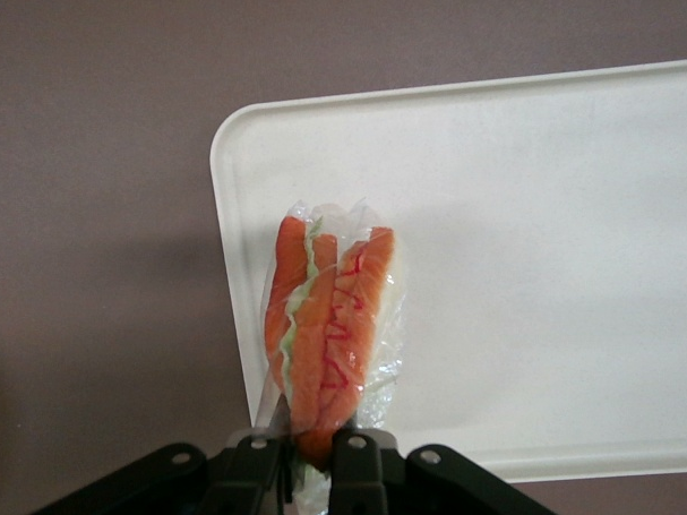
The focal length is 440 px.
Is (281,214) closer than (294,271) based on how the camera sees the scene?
No

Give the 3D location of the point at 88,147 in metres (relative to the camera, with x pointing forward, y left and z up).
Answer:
(0.287, 0.164, 0.071)

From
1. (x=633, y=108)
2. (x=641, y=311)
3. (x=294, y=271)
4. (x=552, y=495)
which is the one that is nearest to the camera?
(x=294, y=271)

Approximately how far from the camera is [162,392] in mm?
317

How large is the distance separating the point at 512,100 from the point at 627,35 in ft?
0.245

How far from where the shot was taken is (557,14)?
257mm

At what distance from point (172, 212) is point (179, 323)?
0.077 meters

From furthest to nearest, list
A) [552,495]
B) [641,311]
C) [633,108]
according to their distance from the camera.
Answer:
[552,495] > [641,311] > [633,108]

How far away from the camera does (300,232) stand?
176mm

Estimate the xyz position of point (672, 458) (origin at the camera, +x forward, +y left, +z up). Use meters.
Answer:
(0.301, -0.234, -0.143)

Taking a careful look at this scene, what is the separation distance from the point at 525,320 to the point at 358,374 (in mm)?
201

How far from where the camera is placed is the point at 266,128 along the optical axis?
276mm

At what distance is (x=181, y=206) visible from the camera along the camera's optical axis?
0.953 feet

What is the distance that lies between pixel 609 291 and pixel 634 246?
0.107 feet

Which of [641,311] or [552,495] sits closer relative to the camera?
[641,311]

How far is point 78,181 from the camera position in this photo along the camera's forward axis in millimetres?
291

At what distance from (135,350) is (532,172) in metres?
0.294

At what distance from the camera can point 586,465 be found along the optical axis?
0.305m

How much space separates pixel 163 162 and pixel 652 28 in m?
0.307

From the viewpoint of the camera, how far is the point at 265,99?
0.275 metres

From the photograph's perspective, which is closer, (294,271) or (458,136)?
(294,271)

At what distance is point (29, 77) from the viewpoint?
0.281m

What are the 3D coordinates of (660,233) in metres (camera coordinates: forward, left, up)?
(0.275, -0.203, 0.015)
